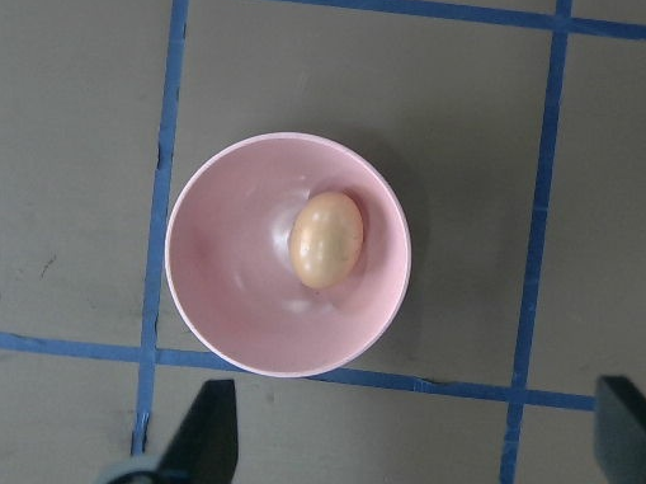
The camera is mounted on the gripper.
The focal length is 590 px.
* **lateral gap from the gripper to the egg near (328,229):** 1.4 inches left
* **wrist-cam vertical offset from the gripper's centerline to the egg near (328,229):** 0.4 inches up
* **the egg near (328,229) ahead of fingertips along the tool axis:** 7.0 inches
